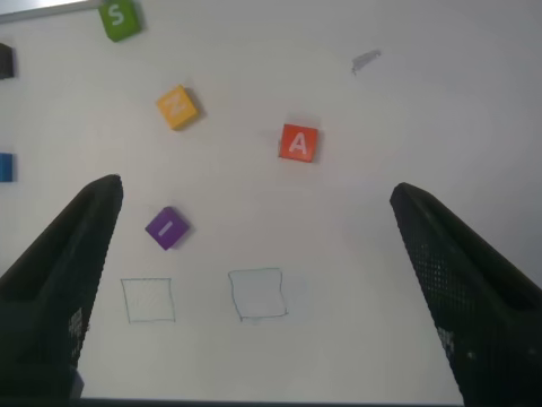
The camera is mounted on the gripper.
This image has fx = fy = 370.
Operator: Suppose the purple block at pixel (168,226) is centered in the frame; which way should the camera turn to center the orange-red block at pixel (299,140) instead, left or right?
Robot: right
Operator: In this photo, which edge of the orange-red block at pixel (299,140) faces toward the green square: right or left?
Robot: left
